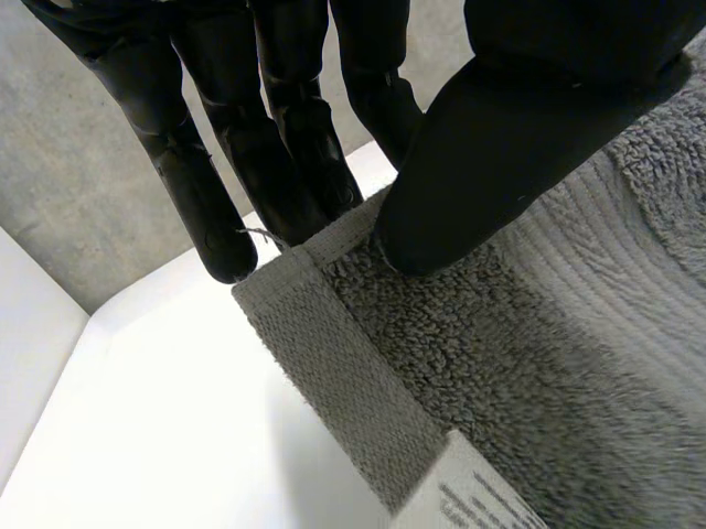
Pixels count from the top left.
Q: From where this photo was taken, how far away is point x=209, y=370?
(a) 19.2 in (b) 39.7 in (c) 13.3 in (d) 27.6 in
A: c
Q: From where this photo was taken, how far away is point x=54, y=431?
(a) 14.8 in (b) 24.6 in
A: a
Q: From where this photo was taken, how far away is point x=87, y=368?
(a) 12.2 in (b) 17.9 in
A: b
